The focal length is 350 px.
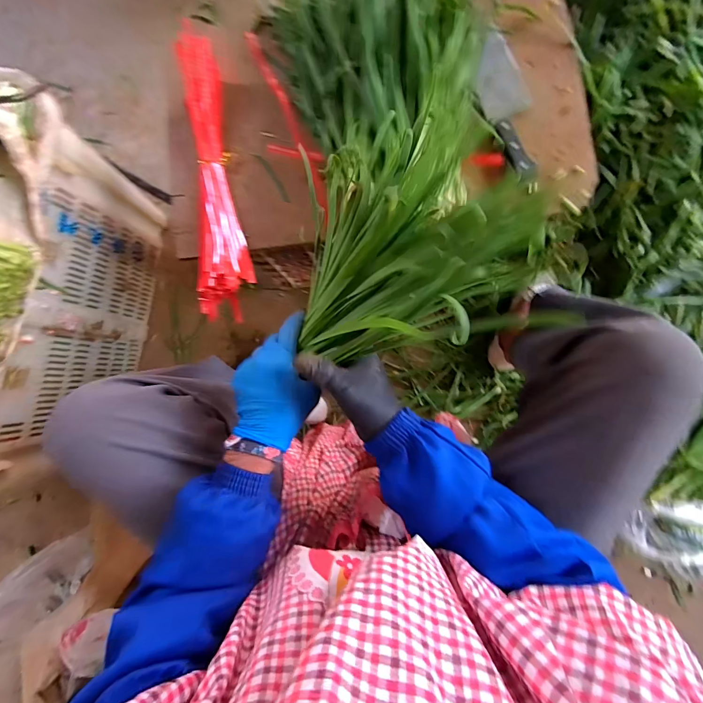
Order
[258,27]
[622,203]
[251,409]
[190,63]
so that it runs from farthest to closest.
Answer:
1. [622,203]
2. [258,27]
3. [190,63]
4. [251,409]

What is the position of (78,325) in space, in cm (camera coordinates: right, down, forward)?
(-47.6, -4.5, 60.9)

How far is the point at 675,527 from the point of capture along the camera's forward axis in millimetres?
585

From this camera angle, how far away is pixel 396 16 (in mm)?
414

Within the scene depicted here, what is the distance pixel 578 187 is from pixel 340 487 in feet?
1.70

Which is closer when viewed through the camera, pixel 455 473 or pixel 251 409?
pixel 455 473

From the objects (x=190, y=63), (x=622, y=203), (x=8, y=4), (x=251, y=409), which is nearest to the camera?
(x=251, y=409)

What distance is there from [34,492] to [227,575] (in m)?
0.84

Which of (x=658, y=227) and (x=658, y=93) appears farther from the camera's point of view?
(x=658, y=227)

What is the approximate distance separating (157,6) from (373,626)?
1279mm

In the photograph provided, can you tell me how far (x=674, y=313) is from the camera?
25.79 inches

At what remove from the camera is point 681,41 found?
511 mm

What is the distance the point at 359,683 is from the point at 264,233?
19.79 inches

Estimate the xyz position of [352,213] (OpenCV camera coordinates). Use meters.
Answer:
(0.001, -0.144, 0.364)

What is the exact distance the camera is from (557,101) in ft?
1.59

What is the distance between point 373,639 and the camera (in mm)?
178

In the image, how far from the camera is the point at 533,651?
183mm

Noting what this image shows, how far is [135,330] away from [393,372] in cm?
57.6

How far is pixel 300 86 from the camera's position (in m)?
0.49

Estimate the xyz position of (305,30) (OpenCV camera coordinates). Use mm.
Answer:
(-63, -439, 479)

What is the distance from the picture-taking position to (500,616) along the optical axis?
20.2 centimetres

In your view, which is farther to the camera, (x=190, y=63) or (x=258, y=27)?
(x=258, y=27)

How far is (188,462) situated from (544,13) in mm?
751
